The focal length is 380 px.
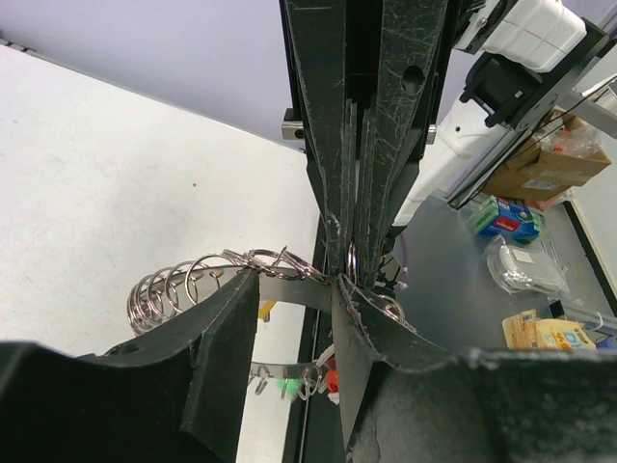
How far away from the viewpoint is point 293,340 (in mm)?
565

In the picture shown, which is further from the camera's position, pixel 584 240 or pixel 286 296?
pixel 584 240

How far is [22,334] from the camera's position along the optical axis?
1.482ft

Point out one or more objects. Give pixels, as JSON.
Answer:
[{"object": "keyring", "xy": [178, 285]}]

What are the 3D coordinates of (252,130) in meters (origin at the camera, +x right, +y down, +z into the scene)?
(-0.125, -0.241, 0.869)

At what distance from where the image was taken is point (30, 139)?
0.617m

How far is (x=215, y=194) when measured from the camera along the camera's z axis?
2.225 feet

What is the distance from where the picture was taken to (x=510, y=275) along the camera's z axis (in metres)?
0.739

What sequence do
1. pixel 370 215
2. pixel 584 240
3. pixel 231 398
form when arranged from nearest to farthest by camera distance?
pixel 231 398
pixel 370 215
pixel 584 240

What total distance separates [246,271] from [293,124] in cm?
9.5

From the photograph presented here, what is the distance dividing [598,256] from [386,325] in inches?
112.28

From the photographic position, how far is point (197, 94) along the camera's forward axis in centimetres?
81.7

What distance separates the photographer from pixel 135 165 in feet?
2.160

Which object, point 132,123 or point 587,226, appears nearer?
point 132,123

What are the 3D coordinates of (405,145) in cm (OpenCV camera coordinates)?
(4.2, -3.8, 15.9)

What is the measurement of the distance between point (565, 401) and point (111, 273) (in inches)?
22.97

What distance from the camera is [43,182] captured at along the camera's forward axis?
0.579 meters

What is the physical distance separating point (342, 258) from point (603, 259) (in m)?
2.806
